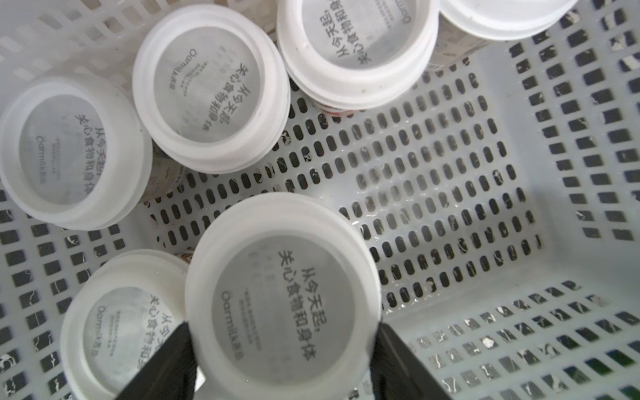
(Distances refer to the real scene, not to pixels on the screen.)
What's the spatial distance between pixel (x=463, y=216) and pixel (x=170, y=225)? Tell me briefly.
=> Roughly 8.2 inches in a straight line.
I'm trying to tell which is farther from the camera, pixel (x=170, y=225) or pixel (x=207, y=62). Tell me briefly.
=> My answer is pixel (x=170, y=225).
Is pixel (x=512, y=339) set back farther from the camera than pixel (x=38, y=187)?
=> Yep
